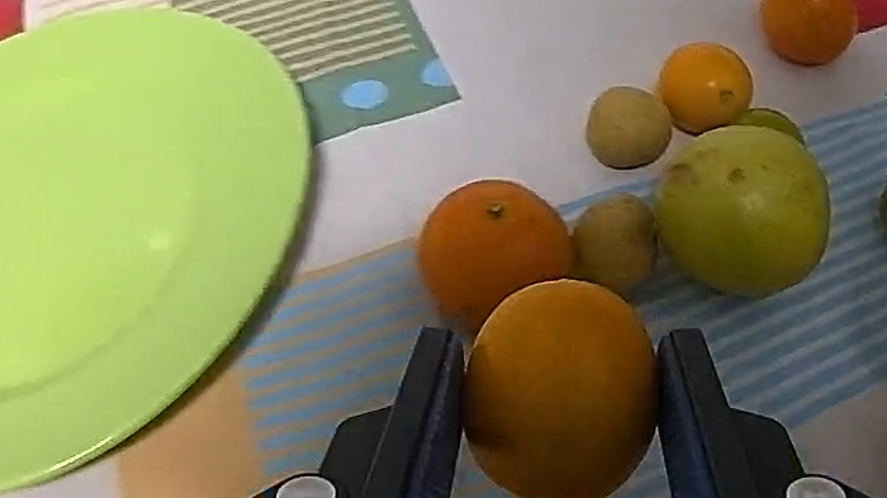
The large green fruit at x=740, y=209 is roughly 4.7 centimetres across.
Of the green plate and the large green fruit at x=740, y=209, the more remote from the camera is the green plate.
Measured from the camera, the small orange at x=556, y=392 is 10.7 centimetres away.
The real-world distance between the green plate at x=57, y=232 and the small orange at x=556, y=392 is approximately 20.9 centimetres.
